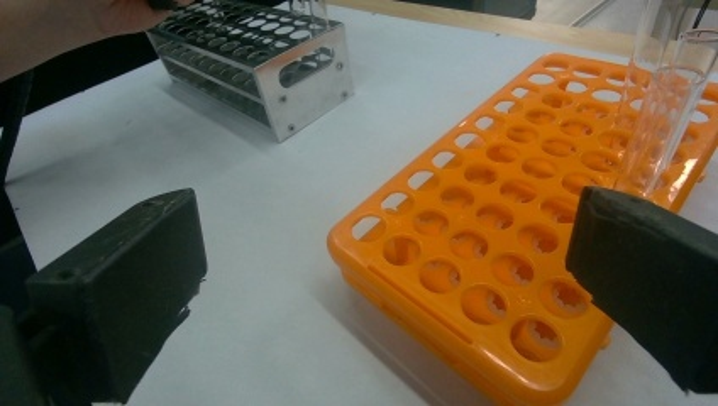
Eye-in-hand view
> How far from the camera would you say pixel (412, 369) is? Give it in cm. Write numbers in words.
Eighteen centimetres.
> How far from the camera would you say pixel (359, 180) is? Give it in cm. Write numbers in words.
Twenty-nine centimetres.
> How far from the camera would you say pixel (105, 388) is? Give it in cm. Write numbers in words.
Six centimetres.
> How far from the camera would you say pixel (402, 90) is? Give it in cm. Write numbers in words.
Thirty-eight centimetres.
> How far from the camera would you say pixel (171, 76) is? Give it in cm. Write numbers in words.
Forty-six centimetres.
> How far from the camera would you say pixel (649, 244) is? Give it in cm. Write numbers in words.
Seven centimetres.
